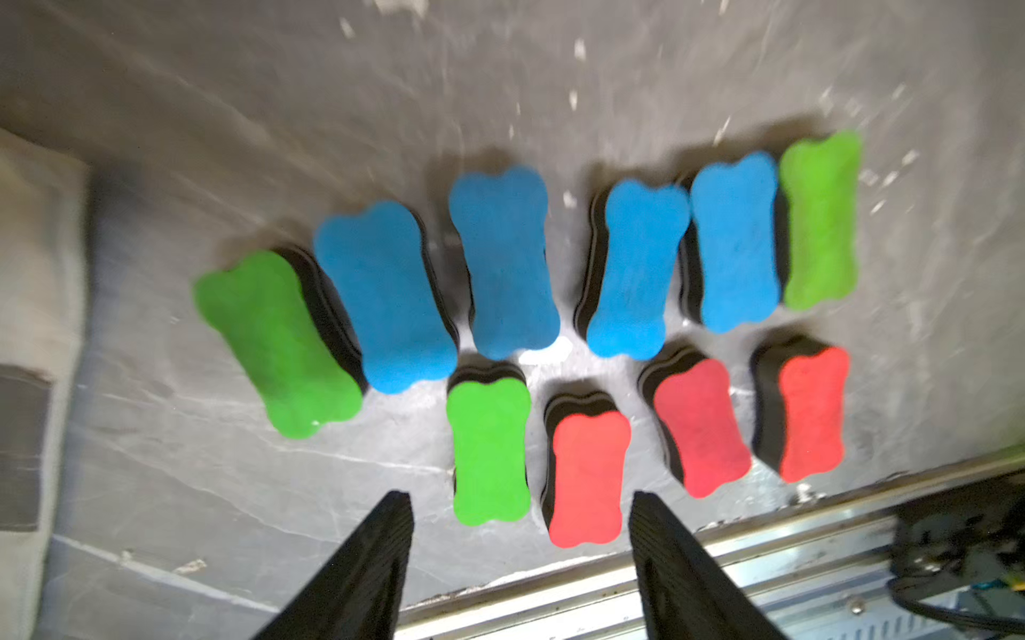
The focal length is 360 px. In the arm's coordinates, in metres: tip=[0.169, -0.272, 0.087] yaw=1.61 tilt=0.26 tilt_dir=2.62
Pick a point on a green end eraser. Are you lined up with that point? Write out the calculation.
Green end eraser: at (489, 396)
Where the gripper would land: (494, 391)
Offset right in the image ≈ -0.002 m
Offset up in the image ≈ -0.002 m
Image right, in the arm's axes = (cos(yaw), sin(yaw)) = (cos(1.61), sin(1.61)) = (-0.039, 0.999)
Image up, in the arm's axes = (-sin(yaw), cos(yaw)) = (-0.999, -0.039)
Move = offset right × image right + offset up × image up = -0.002 × (-0.039, 0.999) + (-0.002) × (-0.999, -0.039) = (0.002, -0.002) m
Goal = tip + move = (0.169, -0.272) + (0.002, -0.002) = (0.171, -0.274) m
Length of the move = √(0.002² + (-0.002)²) = 0.003 m
Lined up (within 0.02 m)? 0.003 < 0.02, so yes
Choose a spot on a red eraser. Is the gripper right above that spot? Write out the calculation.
Red eraser: at (685, 385)
Where the gripper would land: (494, 391)
Offset right in the image ≈ 0.092 m
Offset up in the image ≈ -0.004 m
Image right, in the arm's axes = (cos(yaw), sin(yaw)) = (cos(1.61), sin(1.61)) = (-0.039, 0.999)
Image up, in the arm's axes = (-sin(yaw), cos(yaw)) = (-0.999, -0.039)
Move = offset right × image right + offset up × image up = 0.092 × (-0.039, 0.999) + (-0.004) × (-0.999, -0.039) = (0.000, 0.092) m
Goal = tip + move = (0.169, -0.272) + (0.000, 0.092) = (0.169, -0.180) m
Length of the move = √(0.000² + 0.092²) = 0.092 m
Lined up (within 0.02 m)? 0.092 ≥ 0.02, so no
